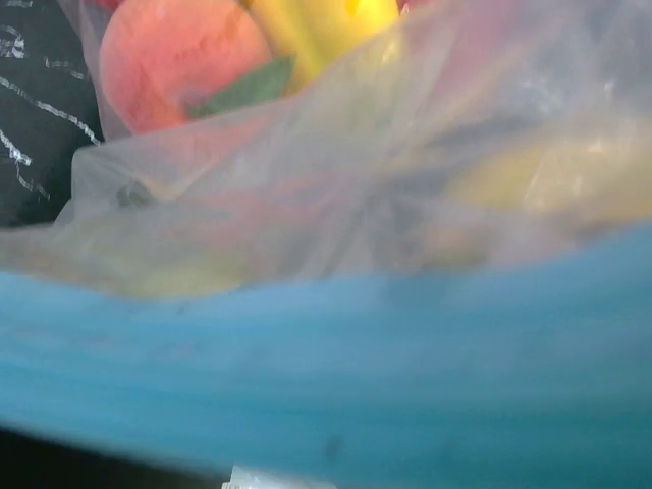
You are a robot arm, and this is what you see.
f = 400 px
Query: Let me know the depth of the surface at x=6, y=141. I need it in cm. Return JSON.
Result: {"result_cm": 20.0}
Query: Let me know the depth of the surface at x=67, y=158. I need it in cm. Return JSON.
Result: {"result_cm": 20.7}
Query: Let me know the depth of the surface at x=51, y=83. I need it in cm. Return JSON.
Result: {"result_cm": 20.3}
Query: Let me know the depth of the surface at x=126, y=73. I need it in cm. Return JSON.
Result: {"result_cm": 15.3}
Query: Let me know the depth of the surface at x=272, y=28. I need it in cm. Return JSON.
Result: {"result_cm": 16.2}
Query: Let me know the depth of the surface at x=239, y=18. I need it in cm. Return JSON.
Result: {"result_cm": 15.8}
